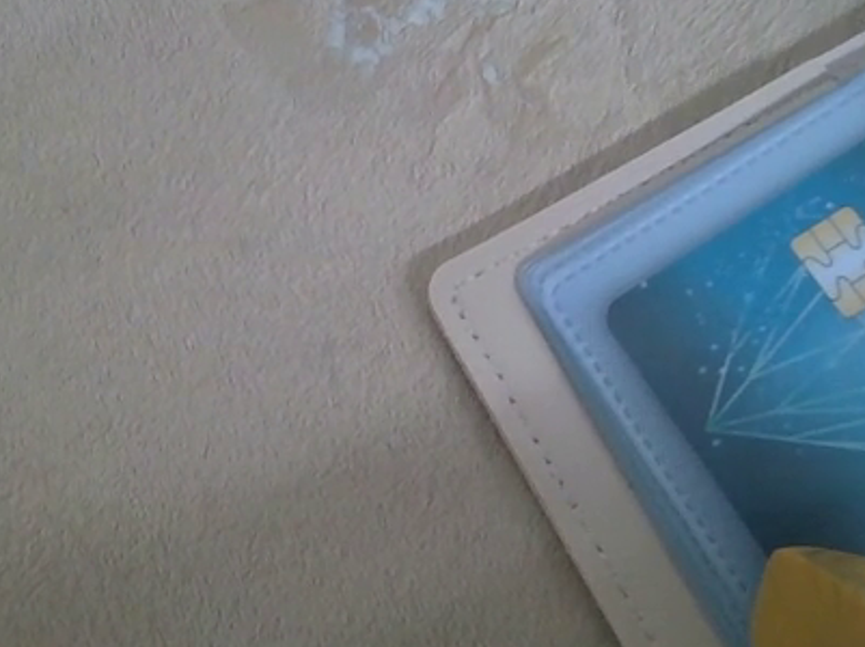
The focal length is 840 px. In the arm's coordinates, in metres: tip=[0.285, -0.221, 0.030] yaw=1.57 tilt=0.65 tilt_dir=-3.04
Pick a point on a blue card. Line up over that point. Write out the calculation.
Blue card: at (829, 348)
Spot straight below the gripper: (339, 575)
Offset right in the picture ≈ 0.059 m
Offset up in the picture ≈ 0.028 m
Picture right, in the arm's axes = (cos(yaw), sin(yaw)) = (cos(1.57), sin(1.57)) = (0.001, 1.000)
Picture up, in the arm's axes = (-sin(yaw), cos(yaw)) = (-1.000, 0.001)
Move = offset right × picture right + offset up × picture up = 0.059 × (0.001, 1.000) + 0.028 × (-1.000, 0.001) = (-0.028, 0.059) m
Goal = tip + move = (0.285, -0.221) + (-0.028, 0.059) = (0.257, -0.162) m
Length of the move = √((-0.028)² + 0.059²) = 0.065 m
Lined up already (within 0.02 m)? 0.065 ≥ 0.02, so no
